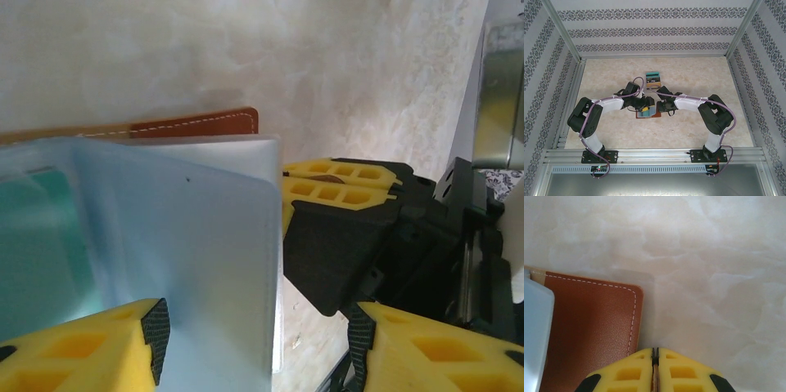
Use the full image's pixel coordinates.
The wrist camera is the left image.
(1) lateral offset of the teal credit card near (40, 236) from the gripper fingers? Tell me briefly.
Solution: Approximately 0.061 meters left.
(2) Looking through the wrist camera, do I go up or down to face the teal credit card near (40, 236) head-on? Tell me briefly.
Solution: Up.
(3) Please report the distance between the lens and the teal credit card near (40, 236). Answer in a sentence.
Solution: It's 0.090 meters away.
